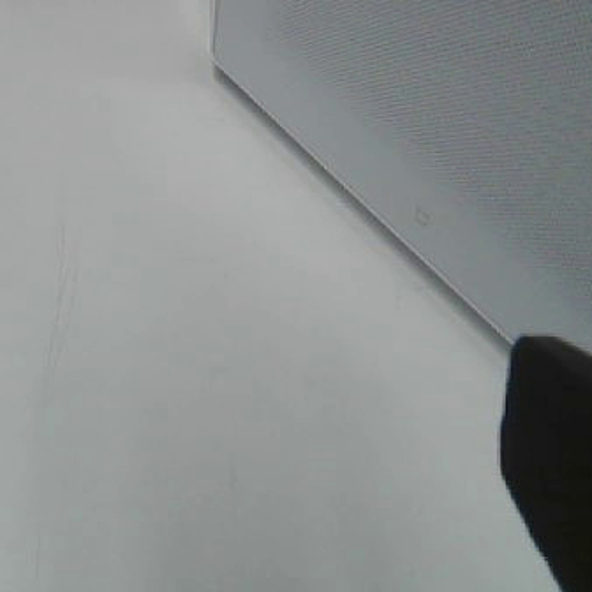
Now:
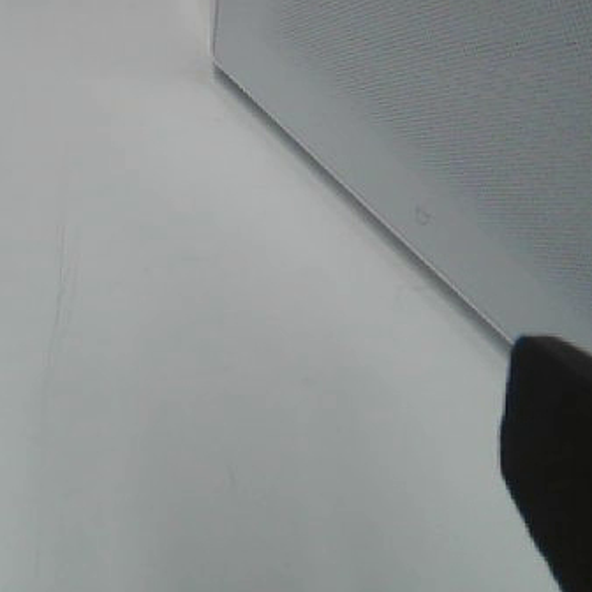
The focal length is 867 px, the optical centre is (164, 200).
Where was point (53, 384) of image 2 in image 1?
[54, 385]
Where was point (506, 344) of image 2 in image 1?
[506, 344]
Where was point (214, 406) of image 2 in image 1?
[214, 406]
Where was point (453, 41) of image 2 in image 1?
[454, 42]
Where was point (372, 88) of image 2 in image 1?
[372, 89]
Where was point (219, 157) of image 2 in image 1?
[219, 158]
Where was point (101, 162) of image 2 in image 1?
[101, 163]
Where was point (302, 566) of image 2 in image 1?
[302, 566]
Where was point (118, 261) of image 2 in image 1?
[119, 261]
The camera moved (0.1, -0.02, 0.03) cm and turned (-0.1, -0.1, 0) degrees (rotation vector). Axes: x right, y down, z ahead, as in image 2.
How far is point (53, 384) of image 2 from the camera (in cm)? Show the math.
Same point in image 1: (54, 385)
Lens distortion: small
With the camera's turn undone = (54, 385) rotated by (0.1, 0.1, 0) degrees = (56, 383)
Parallax in x = 56 - 53 = 3 px, too small to triangulate
Depth by eye ≈ 40.9 cm
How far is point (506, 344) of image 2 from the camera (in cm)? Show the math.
Same point in image 1: (506, 344)
Lens distortion: small
With the camera's turn undone = (506, 344) rotated by (0.1, 0.1, 0) degrees = (508, 343)
Parallax in x = 508 - 506 = 2 px, too small to triangulate
Depth by eye ≈ 42.8 cm
